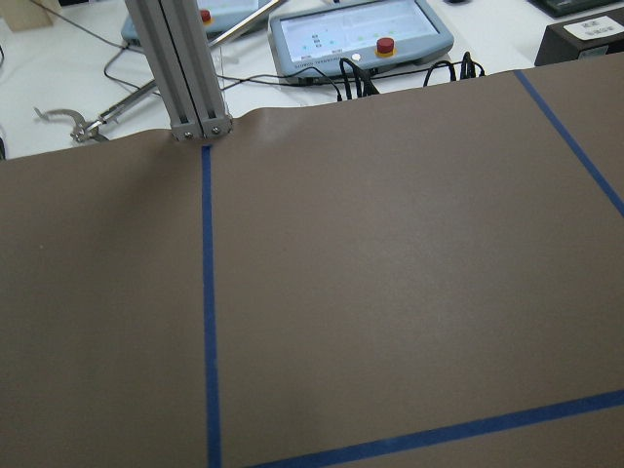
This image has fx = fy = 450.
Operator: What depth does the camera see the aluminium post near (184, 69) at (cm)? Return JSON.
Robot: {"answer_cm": 47}
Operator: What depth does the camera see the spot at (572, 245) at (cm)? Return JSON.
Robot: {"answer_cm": 41}
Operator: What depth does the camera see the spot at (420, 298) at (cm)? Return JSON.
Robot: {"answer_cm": 39}
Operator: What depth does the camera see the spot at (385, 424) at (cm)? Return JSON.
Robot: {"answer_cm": 33}
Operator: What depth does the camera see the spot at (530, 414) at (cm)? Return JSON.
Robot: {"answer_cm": 33}
